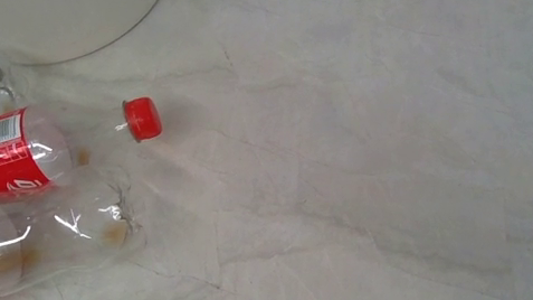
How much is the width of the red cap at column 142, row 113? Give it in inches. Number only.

0.9

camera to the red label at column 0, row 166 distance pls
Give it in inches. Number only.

11.7

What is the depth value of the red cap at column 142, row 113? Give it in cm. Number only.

31.7

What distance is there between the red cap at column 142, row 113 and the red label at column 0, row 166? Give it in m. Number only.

0.101

